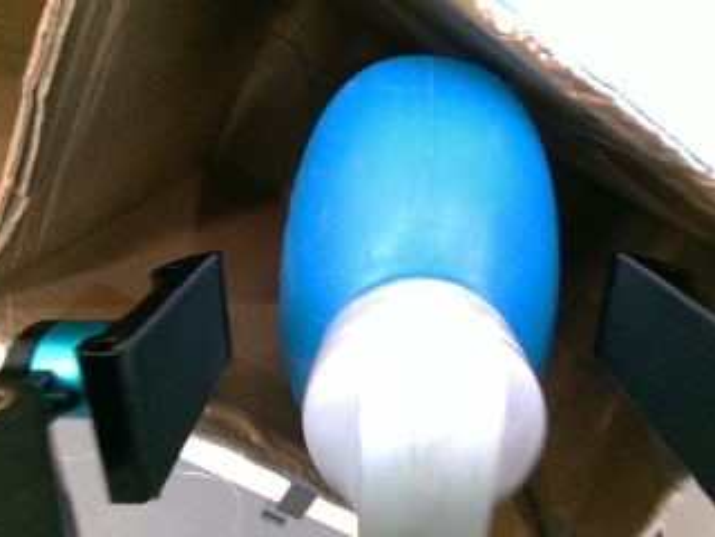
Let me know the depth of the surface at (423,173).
3.3 in
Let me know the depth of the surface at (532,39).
3.0 in
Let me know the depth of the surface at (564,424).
6.0 in
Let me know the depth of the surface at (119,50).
4.1 in
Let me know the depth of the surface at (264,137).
10.2 in
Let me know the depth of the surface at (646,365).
3.3 in
